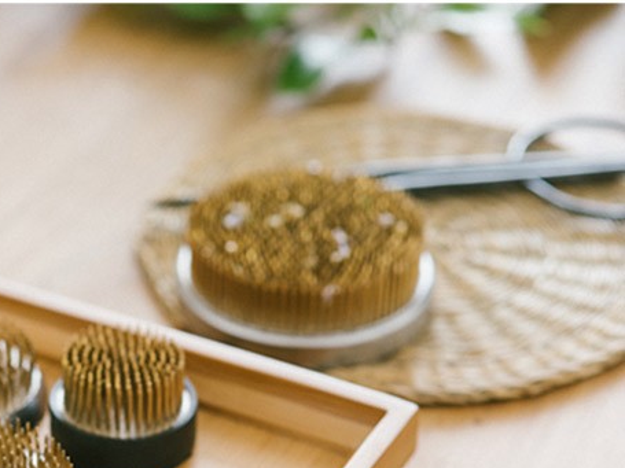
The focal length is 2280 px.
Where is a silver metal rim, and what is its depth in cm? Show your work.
Location: (316, 343)
Edge pixels: (182, 302), (421, 330)
Span in pixels = sqrt((421 - 182)**2 + (330 - 302)**2) = 241 px
True span ~ 8.5 cm
Distance from the camera = focal length * true span / span in pixels = 2280 * 8.5 / 241 = 80.4 cm
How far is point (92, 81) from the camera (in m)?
1.003
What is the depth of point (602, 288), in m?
0.849
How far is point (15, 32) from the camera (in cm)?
104.1
